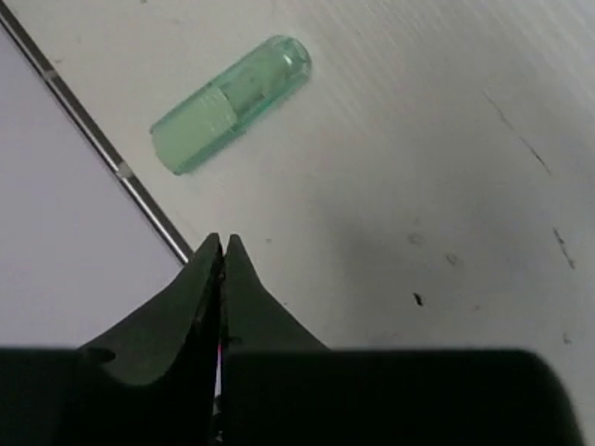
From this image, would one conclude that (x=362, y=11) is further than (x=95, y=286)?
No

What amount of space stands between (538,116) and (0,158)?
0.915ft

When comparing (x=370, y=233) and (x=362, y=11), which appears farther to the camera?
(x=370, y=233)

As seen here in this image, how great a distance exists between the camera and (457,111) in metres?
0.217

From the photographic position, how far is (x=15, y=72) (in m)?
0.295

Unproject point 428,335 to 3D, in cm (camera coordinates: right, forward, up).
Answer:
(5.5, 25.8, -4.7)

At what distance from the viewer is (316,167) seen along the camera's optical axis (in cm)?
24.9

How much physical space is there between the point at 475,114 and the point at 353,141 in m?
0.048

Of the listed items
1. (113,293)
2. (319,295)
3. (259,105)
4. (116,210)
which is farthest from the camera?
(113,293)

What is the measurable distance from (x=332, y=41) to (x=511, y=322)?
13.0 centimetres

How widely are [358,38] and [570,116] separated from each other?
0.079 meters

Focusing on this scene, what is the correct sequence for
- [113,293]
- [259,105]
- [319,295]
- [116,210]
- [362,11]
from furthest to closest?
[113,293] > [116,210] > [319,295] > [259,105] > [362,11]

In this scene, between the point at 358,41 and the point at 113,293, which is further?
the point at 113,293

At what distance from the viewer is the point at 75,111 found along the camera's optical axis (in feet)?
0.957

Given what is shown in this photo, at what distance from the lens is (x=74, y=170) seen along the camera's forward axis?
30.2cm

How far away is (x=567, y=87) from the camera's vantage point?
0.657ft

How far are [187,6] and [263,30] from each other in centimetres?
3.8

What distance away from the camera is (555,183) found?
21.4 centimetres

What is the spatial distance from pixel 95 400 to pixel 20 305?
1.218 ft

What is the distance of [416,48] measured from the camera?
0.214 meters

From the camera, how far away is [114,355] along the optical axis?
0.247 feet

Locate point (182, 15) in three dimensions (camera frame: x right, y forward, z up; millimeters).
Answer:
(-50, 246, 90)

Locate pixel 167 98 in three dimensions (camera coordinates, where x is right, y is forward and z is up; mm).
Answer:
(-60, 266, 58)
